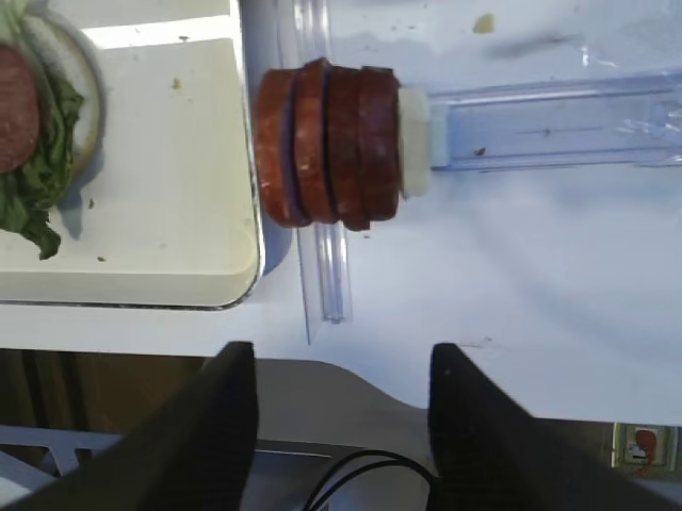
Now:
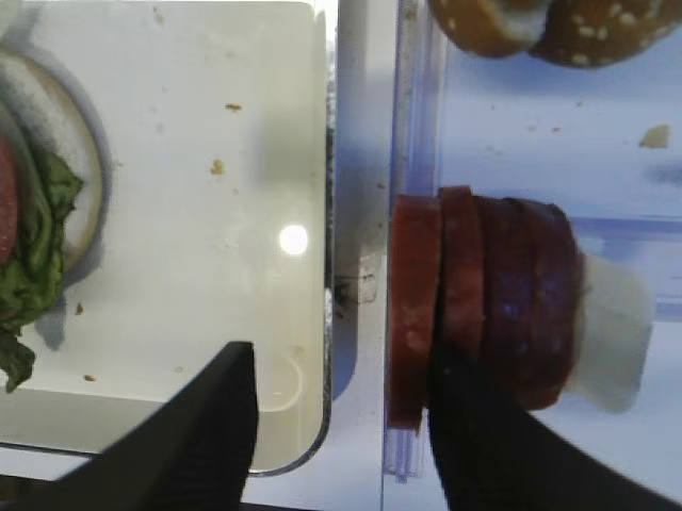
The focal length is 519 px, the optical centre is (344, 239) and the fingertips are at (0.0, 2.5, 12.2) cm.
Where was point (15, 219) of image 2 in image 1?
[37, 122]
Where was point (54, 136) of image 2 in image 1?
[63, 67]
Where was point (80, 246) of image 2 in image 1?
[85, 148]
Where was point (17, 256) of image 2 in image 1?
[41, 152]
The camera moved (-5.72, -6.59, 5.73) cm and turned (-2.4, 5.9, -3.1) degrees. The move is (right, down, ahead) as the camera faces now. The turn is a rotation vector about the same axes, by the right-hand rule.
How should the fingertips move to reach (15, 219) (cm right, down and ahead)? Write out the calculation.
Same point in image 1: (37, 122)
Lens distortion: small
Corrected for the turn = (37, 122) rotated by (2.4, -5.9, 3.1) degrees = (-36, 70)
Parallax in y = 70 - 219 = -149 px
Pixels from centre = 70 - 239 = -169 px
Depth = (focal length * move down - pixels from centre * move ahead) / parallax = (519 * (-6.59) - (-169) * 5.73) / (-149) = (-3420.21 - (-968.37)) / (-149) = -2451.84 / (-149) = 16.5 cm
Right of the camera = (x - centre x) * depth / focal length = (15 - 344) * 16.5 / 519 = -10.5 cm
Down from the camera = (y - centre y) * depth / focal length = (219 - 239) * 16.5 / 519 = -0.6 cm
Offset = (right, down, depth) - fingertips = (-10.5, -0.6, 16.5) - (0.0, 2.5, 12.2) = (-10.5, -3.1, 4.3) cm
Between the fingers? no
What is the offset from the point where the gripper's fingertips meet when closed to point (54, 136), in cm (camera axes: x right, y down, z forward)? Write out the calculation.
Same point in image 1: (63, 67)
Lens distortion: small
Corrected for the turn = (63, 67) rotated by (2.4, -5.9, 3.1) degrees = (-4, 13)
Parallax in y = 13 - 136 = -123 px
Pixels from centre = 13 - 239 = -226 px
Depth = (focal length * move down - pixels from centre * move ahead) / parallax = (519 * (-6.59) - (-226) * 5.73) / (-123) = (-3420.21 - (-1294.98)) / (-123) = -2125.23 / (-123) = 17.3 cm
Right of the camera: about -9.5 cm
Down from the camera: about -3.4 cm
Offset = (right, down, depth) - fingertips = (-9.5, -3.4, 17.3) - (0.0, 2.5, 12.2) = (-9.5, -5.9, 5.1) cm
Between the fingers? no
